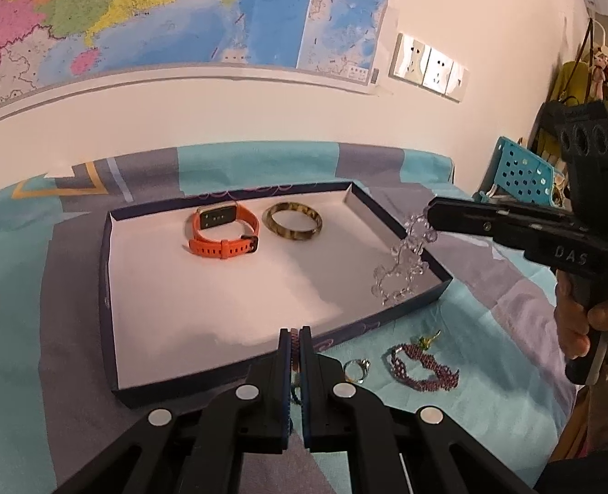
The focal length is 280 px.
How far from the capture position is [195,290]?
0.217m

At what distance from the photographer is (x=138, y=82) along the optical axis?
251 millimetres

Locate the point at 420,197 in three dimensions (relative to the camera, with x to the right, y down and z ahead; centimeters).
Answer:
(20.2, -8.7, 45.4)

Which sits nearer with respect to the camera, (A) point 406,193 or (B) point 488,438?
(B) point 488,438

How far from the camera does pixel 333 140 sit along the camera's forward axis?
17.68 inches

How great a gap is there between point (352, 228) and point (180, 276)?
20.4cm

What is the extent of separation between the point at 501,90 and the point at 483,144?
7.46 inches

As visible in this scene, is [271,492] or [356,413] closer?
[356,413]

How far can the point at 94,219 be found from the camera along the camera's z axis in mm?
252

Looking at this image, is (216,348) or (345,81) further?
(345,81)

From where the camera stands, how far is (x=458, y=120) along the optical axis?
57.0 centimetres

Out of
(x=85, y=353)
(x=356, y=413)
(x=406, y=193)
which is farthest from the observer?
(x=406, y=193)

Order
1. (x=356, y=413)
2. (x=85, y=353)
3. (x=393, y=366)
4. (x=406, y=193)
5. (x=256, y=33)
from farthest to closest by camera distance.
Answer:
(x=406, y=193) > (x=256, y=33) > (x=393, y=366) > (x=85, y=353) > (x=356, y=413)

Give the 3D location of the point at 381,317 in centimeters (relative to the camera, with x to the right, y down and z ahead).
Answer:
(6.2, 5.5, 21.3)

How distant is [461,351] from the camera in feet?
0.737

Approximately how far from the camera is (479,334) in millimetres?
244

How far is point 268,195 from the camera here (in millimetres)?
316

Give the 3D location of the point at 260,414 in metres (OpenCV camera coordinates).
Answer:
(-0.012, 0.048, 0.070)

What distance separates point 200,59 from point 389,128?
0.362 meters

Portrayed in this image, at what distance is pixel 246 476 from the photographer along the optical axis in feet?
0.397

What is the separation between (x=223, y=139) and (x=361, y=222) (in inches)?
8.59

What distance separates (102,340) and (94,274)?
9.9 centimetres

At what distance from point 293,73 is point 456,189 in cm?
42.0
